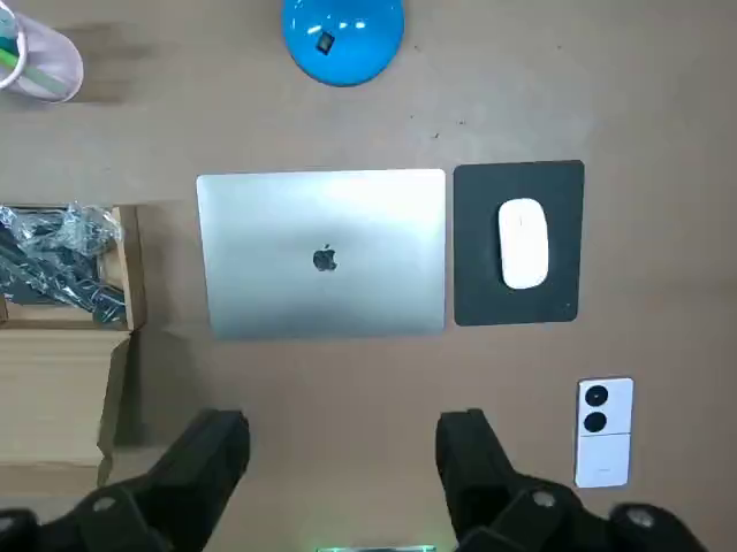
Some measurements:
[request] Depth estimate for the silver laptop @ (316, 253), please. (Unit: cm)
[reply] around 56.6 cm
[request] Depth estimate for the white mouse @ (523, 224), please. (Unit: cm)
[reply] around 54.2 cm
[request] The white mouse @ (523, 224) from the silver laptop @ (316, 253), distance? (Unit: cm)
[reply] around 25.9 cm
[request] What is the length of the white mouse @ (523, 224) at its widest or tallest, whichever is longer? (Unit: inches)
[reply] around 4.4 in
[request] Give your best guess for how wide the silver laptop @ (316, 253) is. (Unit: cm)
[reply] around 21.0 cm
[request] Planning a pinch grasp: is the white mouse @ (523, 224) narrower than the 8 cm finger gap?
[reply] yep
